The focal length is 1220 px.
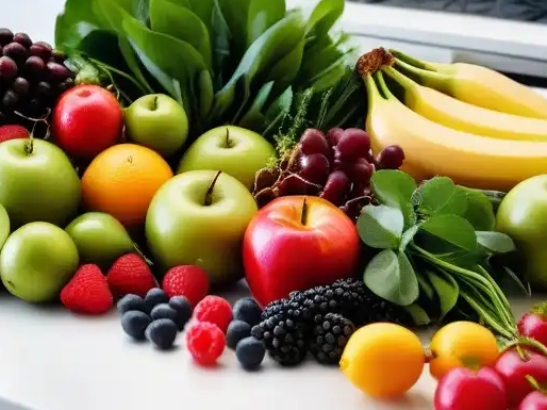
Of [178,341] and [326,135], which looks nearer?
[178,341]

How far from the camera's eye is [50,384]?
0.93 meters

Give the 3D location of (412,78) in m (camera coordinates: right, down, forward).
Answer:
(0.16, -0.15, 1.42)

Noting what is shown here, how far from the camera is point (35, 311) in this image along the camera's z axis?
1075 millimetres

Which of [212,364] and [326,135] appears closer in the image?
[212,364]

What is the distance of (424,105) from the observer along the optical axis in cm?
135

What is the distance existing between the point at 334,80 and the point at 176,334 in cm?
43

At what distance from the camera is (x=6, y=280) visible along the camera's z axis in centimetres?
107

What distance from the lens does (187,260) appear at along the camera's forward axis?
1106mm

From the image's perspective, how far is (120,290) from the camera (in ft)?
3.58

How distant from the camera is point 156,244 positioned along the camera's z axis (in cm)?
112

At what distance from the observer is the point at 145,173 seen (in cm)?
117

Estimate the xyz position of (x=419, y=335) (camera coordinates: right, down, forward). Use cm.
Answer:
(12, 11, 105)

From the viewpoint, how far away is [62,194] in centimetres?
114

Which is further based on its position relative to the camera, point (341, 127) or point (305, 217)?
point (341, 127)

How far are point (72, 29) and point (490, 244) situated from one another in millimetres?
615

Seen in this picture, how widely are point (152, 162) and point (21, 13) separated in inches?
70.1

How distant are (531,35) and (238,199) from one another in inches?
53.1

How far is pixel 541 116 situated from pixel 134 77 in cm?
47

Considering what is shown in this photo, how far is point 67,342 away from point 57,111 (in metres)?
0.31

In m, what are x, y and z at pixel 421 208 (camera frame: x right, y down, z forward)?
(0.13, 0.00, 1.08)
